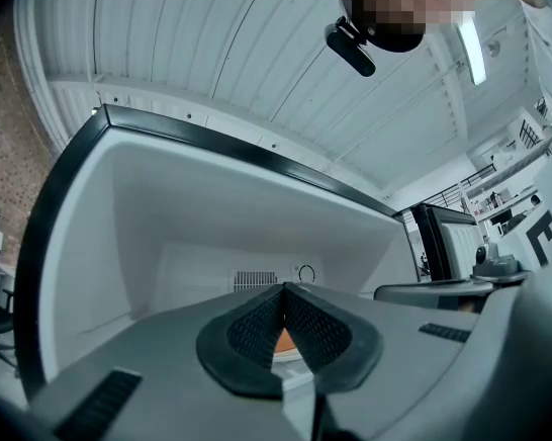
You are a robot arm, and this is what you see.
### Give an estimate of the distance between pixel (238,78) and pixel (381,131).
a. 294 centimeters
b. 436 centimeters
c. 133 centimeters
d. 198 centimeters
d. 198 centimeters

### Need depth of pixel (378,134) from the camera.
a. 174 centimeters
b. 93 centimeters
a. 174 centimeters

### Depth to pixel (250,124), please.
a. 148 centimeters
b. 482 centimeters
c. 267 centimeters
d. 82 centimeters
a. 148 centimeters

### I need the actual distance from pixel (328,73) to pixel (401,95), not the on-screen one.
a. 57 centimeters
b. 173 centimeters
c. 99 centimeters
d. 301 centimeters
c. 99 centimeters

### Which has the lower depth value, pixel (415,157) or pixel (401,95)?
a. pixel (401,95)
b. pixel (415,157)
a. pixel (401,95)

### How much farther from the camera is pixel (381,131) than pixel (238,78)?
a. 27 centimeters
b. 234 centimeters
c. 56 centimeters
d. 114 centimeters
c. 56 centimeters

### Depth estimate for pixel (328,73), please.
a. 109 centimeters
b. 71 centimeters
a. 109 centimeters

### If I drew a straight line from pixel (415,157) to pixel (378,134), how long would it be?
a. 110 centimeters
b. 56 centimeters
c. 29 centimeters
a. 110 centimeters

